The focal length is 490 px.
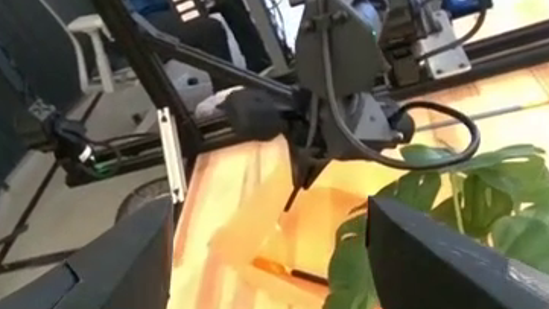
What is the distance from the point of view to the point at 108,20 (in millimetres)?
689

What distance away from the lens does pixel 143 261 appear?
79mm

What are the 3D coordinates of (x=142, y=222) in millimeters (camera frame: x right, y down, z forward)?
(-24, 12, 89)

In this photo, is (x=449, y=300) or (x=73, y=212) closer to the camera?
(x=449, y=300)

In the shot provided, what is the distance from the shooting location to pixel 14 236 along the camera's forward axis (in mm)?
2521

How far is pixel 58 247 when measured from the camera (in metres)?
2.298

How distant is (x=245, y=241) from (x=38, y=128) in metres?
0.457

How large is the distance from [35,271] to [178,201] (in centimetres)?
179.7

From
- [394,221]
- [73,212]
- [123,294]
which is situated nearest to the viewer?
[123,294]

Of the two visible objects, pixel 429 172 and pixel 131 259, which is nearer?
pixel 131 259

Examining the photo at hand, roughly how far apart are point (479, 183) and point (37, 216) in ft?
8.775

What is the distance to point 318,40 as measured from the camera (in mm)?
357

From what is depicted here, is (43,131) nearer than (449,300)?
No

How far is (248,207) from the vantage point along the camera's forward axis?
60.5cm

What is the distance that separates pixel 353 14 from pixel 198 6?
166.1 cm

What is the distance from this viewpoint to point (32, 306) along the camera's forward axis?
0.196 feet

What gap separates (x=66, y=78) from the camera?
10.846ft

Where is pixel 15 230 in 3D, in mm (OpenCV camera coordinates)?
(-1390, 409, 2555)

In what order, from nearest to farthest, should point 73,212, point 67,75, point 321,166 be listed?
point 321,166 < point 73,212 < point 67,75

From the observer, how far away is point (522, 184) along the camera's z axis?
0.333 m

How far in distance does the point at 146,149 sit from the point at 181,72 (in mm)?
161

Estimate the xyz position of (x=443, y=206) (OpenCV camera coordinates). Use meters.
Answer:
(0.114, 0.035, 0.351)

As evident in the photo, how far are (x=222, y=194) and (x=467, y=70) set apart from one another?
1.289 feet
